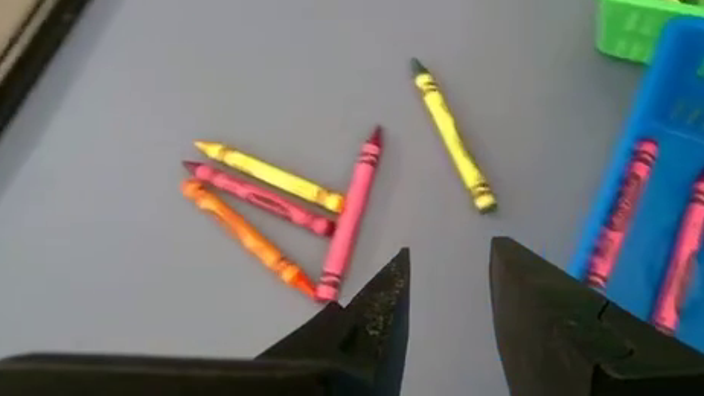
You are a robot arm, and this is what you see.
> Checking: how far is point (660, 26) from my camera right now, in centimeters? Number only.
19.0
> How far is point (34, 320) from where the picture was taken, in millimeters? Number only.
262
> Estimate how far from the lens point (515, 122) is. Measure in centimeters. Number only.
23.6
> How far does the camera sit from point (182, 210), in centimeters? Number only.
26.3
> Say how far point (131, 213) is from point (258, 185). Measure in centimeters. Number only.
7.2
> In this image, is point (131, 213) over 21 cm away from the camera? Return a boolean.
true
